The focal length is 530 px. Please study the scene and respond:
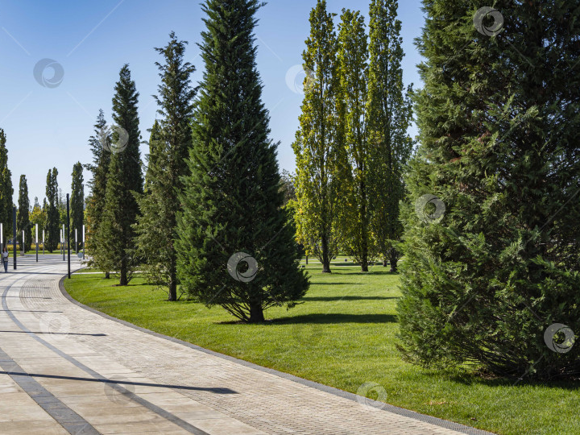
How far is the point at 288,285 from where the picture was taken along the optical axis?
15.6 metres

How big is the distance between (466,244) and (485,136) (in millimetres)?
1688

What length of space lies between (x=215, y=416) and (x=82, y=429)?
5.15 ft

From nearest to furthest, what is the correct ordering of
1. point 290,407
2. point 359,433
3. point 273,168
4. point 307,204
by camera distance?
1. point 359,433
2. point 290,407
3. point 273,168
4. point 307,204

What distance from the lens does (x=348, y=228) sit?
3970 centimetres

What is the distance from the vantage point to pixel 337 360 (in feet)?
34.3

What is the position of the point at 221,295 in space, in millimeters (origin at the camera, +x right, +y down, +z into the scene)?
(-1966, 2219, 15174)

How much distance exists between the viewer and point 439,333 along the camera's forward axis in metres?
8.24

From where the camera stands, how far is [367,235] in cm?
3977

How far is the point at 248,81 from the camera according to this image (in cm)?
1632

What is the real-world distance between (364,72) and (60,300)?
28645 mm

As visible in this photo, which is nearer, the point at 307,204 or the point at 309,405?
the point at 309,405

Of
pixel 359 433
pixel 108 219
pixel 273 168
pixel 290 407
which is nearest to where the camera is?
pixel 359 433

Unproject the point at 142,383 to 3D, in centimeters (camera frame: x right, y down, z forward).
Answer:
(-237, 267, 853)

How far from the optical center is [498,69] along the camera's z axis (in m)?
8.21

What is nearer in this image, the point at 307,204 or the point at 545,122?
the point at 545,122

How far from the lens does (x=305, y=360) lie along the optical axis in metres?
10.5

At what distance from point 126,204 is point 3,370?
23.9m

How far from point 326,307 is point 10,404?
13454mm

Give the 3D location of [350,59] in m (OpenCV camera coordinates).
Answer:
(4.67, -12.31, 41.39)

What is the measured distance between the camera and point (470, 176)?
27.0ft

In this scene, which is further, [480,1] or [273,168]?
[273,168]

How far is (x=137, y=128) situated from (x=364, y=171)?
17044mm
